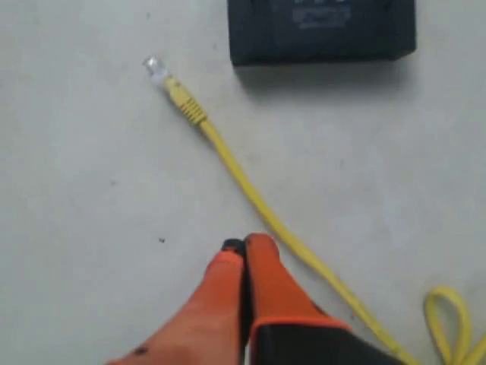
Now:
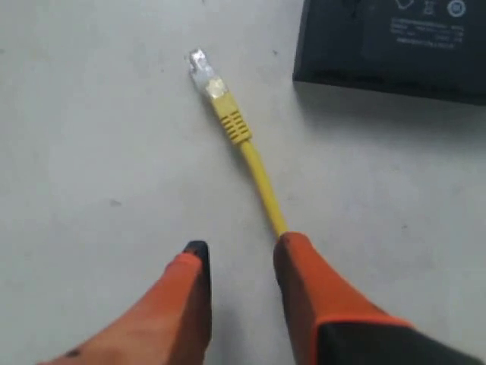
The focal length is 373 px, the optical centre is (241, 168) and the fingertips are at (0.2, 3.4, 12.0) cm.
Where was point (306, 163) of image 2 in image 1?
[257, 129]
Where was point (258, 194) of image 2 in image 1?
[222, 161]
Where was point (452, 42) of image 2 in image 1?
[343, 21]
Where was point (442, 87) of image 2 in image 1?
[343, 56]
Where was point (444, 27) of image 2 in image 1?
[334, 11]
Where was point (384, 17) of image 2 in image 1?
[286, 11]
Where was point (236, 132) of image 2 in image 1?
[193, 115]
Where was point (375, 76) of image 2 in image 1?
[291, 56]
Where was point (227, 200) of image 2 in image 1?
[199, 168]
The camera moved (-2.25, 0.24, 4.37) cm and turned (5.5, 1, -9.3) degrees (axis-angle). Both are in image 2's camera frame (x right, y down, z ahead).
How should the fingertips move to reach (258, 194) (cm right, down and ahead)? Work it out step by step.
Match in image 1: (222, 161)
Lens distortion: small
With the camera's turn undone = (222, 161) rotated by (-5.5, -1, 9.3) degrees = (214, 193)
Shift in x = 214 - 258 = -44 px
Pixels from centre = 214 - 241 = -27 px
Depth = (focal length * move right - pixels from centre * move ahead) / shift = (373 * (-2.25) - (-27) * 4.37) / (-44) = (-839.25 - (-117.99)) / (-44) = -721.26 / (-44) = 16.4 cm
Right of the camera = (x - centre x) * depth / focal length = (258 - 241) * 16.4 / 373 = 0.7 cm
Down from the camera = (y - centre y) * depth / focal length = (194 - 168) * 16.4 / 373 = 1.1 cm
From the fingertips = (right, down, depth) - fingertips = (0.7, 1.1, 16.4) - (0.2, 3.4, 12.0) = (0.5, -2.3, 4.4) cm
Would closing now pinch that exact spot? no
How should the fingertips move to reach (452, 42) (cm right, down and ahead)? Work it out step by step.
Match in image 1: (343, 21)
Lens distortion: small
With the camera's turn undone = (343, 21) rotated by (-5.5, -1, 9.3) degrees = (352, 78)
Shift in x = 352 - 452 = -100 px
Pixels from centre = 352 - 241 = 111 px
Depth = (focal length * move right - pixels from centre * move ahead) / shift = (373 * (-2.25) - 111 * 4.37) / (-100) = (-839.25 - 485.07) / (-100) = -1324.32 / (-100) = 13.2 cm
Right of the camera = (x - centre x) * depth / focal length = (452 - 241) * 13.2 / 373 = 7.5 cm
Down from the camera = (y - centre y) * depth / focal length = (42 - 168) * 13.2 / 373 = -4.5 cm
From the fingertips = (right, down, depth) - fingertips = (7.5, -4.5, 13.2) - (0.2, 3.4, 12.0) = (7.3, -7.9, 1.2) cm
Would closing now pinch that exact spot? no
